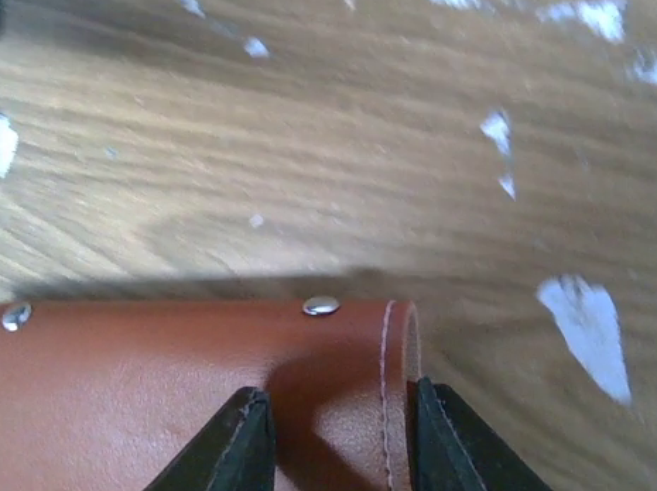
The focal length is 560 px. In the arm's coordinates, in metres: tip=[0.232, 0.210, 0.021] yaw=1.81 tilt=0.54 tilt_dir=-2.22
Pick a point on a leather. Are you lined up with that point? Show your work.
Leather: at (127, 435)
Going straight down, the gripper lands at: (344, 416)
Gap right in the picture ≈ -0.043 m
Gap up in the picture ≈ -0.008 m
Picture right, in the arm's axes = (cos(yaw), sin(yaw)) = (cos(1.81), sin(1.81)) = (-0.237, 0.972)
Picture up, in the arm's axes = (-sin(yaw), cos(yaw)) = (-0.972, -0.237)
Move = gap right × picture right + gap up × picture up = -0.043 × (-0.237, 0.972) + (-0.008) × (-0.972, -0.237) = (0.018, -0.040) m
Target = tip + move = (0.232, 0.210) + (0.018, -0.040) = (0.250, 0.170) m
Distance to move = √(0.018² + (-0.040)²) = 0.044 m
Lined up (within 0.02 m)? 0.044 ≥ 0.02, so no
